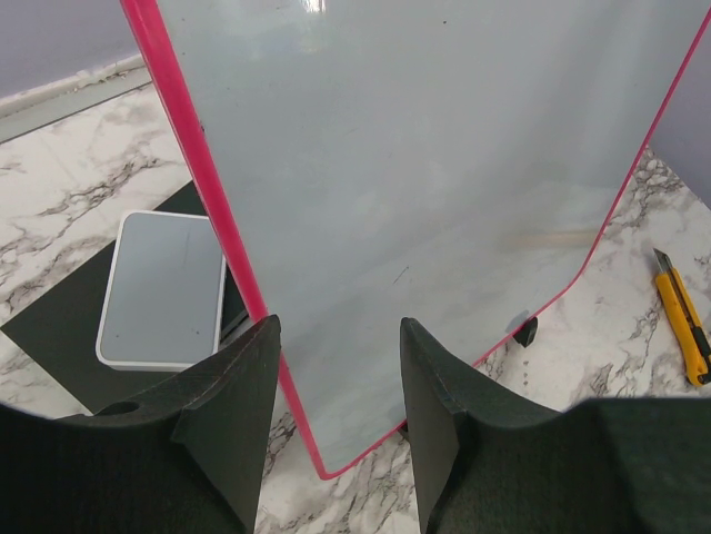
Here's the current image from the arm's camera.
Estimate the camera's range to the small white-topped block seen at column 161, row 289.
27.6 centimetres

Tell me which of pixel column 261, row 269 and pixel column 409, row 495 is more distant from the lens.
pixel column 409, row 495

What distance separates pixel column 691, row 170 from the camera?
57.8 centimetres

